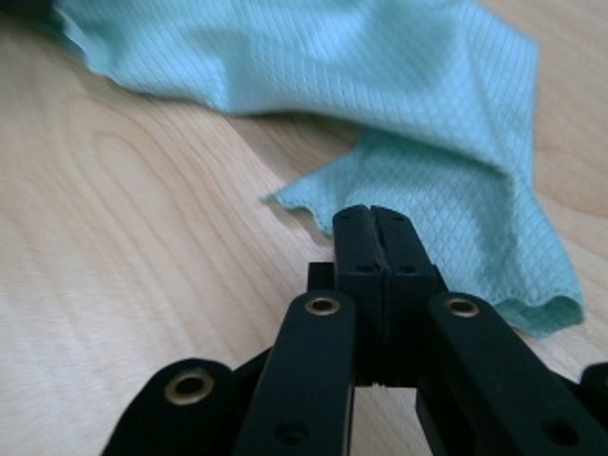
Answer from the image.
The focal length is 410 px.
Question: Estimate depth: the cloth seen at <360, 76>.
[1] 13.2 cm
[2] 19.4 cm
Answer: 1

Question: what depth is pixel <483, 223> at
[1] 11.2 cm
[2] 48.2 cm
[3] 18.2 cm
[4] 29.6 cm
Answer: 1

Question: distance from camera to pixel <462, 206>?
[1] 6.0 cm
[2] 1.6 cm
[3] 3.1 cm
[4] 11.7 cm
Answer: 4

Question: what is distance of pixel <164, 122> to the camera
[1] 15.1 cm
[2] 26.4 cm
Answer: 1

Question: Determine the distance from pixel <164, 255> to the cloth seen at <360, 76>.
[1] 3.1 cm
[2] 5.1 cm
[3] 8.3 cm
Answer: 3

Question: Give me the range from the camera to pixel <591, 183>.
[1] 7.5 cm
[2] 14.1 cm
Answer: 2

